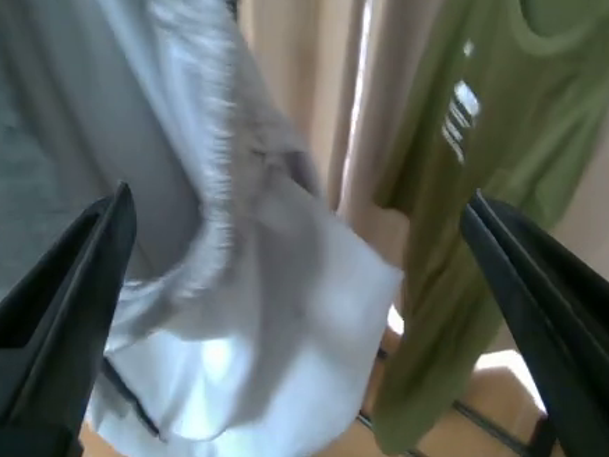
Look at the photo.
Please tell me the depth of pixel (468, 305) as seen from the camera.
433 mm

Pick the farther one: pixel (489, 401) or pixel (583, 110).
pixel (489, 401)

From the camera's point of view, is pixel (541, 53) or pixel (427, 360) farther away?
pixel (427, 360)

